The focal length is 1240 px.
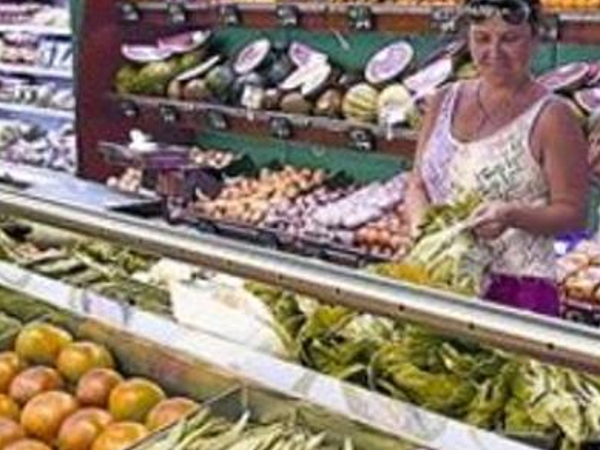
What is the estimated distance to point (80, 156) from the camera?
8619mm

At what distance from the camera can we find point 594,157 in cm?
433

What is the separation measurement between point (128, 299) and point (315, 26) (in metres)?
4.24

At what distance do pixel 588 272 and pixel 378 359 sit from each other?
3.13m

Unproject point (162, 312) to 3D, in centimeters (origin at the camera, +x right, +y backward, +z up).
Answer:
(-31, -285, -20)

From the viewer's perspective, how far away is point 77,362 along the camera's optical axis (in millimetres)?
2455

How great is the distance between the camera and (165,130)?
849 cm

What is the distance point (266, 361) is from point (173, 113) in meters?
5.83

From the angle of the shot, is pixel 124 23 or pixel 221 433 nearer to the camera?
pixel 221 433

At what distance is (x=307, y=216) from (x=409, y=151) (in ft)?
2.73

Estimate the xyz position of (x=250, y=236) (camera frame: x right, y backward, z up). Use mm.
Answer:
(-273, -7101, -71)

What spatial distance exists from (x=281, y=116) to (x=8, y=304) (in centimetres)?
424

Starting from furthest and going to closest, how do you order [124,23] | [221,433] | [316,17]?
[124,23] > [316,17] > [221,433]

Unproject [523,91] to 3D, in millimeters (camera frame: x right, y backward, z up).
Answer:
(652, -3625, 386)

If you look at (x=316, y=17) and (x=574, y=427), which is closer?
(x=574, y=427)

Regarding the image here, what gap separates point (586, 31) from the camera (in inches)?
213

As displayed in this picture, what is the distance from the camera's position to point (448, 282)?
2.89 meters

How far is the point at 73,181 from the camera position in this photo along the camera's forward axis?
6.67 meters

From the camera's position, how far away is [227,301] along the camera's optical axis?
8.22ft

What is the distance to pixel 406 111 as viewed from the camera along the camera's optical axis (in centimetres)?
632

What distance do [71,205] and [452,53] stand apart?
4.38 meters

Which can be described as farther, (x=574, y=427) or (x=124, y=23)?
(x=124, y=23)

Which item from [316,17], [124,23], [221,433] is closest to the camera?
[221,433]
